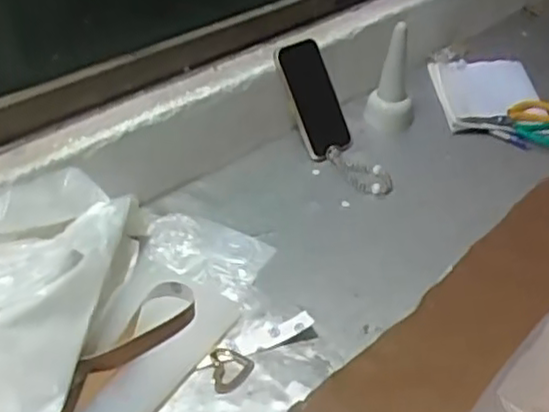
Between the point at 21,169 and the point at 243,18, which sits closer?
the point at 21,169

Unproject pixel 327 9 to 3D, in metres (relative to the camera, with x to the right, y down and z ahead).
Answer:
(0.080, -0.295, 1.044)

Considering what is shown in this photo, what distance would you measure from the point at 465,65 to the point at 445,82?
0.053 meters

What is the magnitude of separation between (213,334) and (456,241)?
36.1 centimetres

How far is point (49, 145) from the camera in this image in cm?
77.3

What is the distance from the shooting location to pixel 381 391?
2.228 feet

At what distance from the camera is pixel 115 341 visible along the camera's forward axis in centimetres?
67.5

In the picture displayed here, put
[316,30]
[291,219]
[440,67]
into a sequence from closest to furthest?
[291,219] → [316,30] → [440,67]

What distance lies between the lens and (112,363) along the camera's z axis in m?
0.657

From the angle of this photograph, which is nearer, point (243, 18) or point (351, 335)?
point (351, 335)

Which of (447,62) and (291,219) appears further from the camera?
(447,62)

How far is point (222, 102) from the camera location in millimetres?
898

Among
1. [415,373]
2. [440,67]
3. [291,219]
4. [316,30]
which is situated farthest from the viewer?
[440,67]

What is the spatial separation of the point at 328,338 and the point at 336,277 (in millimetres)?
101

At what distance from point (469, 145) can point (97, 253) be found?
55.1cm

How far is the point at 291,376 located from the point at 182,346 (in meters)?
0.110

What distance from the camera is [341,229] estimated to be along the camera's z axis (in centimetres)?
88.8

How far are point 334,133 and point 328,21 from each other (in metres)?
0.182

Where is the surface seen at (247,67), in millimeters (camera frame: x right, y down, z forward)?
(-36, -185, 940)

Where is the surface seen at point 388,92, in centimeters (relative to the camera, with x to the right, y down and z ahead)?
(16.6, -16.5, 100.6)

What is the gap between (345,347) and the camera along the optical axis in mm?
718

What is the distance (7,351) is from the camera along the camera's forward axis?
0.586 meters

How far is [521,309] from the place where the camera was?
0.781 metres
